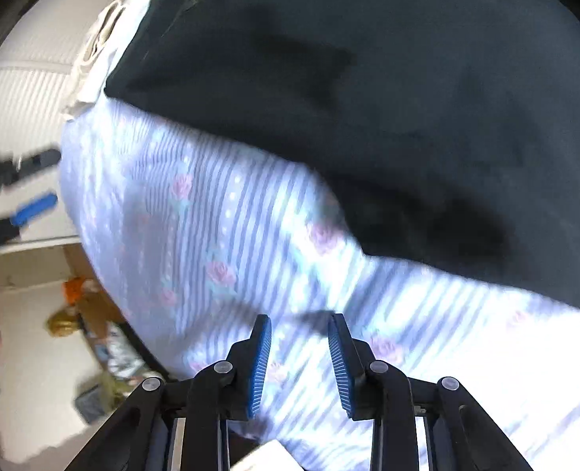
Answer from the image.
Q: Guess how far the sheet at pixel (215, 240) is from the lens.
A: approximately 12.8 cm
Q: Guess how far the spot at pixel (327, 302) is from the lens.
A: approximately 10.8 cm
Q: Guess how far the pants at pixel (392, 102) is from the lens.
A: approximately 7.9 cm
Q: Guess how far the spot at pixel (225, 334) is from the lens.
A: approximately 14.1 cm
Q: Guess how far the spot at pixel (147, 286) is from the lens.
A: approximately 19.0 cm
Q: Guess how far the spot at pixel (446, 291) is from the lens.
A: approximately 8.6 cm
